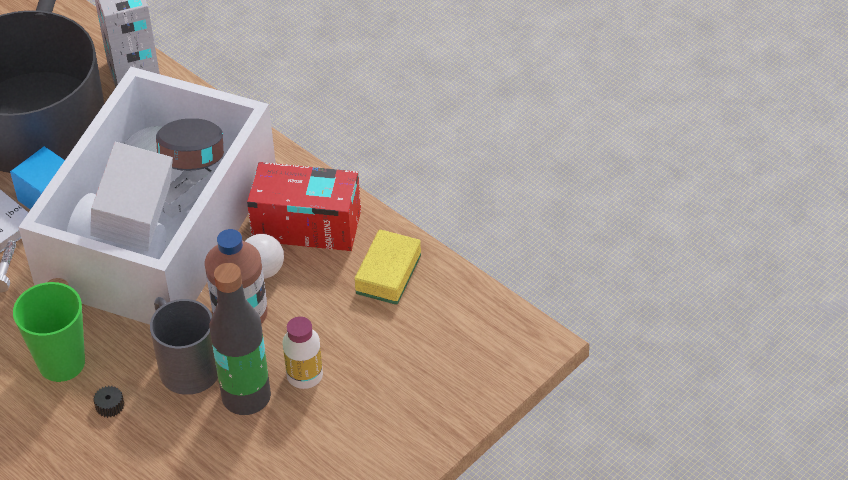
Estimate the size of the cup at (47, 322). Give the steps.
True size ≈ 12.0 cm
Edges: (45, 283), (51, 380)
Size in the image = √((51 − 45)² + (380 − 283)²) = 97 px
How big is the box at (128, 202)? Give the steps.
True size ≈ 12.0 cm
Edges: (115, 242), (146, 150)
Size in the image = √((146 − 115)² + (242 − 150)²) = 97 px
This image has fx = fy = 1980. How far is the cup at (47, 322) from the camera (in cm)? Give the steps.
Distance = focal length × true size / size in the image = 1980 × 12.0 / 97 = 244.9 cm
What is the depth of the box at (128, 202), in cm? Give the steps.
Distance = focal length × true size / size in the image = 1980 × 12.0 / 97 = 244.9 cm
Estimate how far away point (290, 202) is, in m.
2.504
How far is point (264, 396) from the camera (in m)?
2.377
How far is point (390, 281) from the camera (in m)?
2.474
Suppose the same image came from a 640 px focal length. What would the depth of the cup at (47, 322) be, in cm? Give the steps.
Distance = focal length × true size / size in the image = 640 × 12.0 / 97 = 79.2 cm
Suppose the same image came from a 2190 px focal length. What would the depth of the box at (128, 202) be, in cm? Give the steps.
Distance = focal length × true size / size in the image = 2190 × 12.0 / 97 = 270.9 cm
